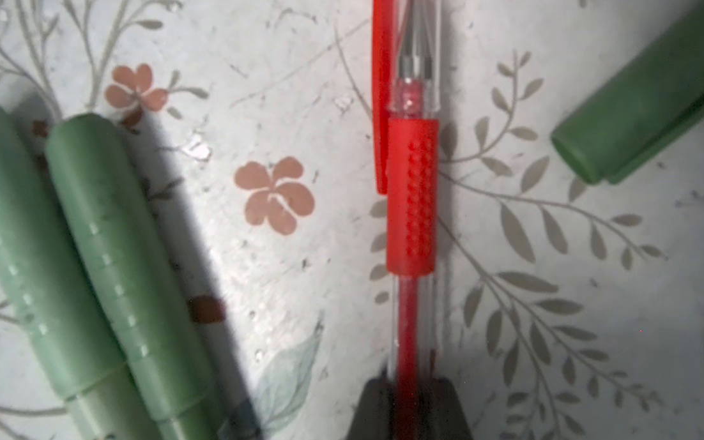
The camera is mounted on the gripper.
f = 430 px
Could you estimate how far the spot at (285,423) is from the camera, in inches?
4.2 inches
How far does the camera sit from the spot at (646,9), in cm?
7.6 centimetres
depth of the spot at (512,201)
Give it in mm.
89 millimetres
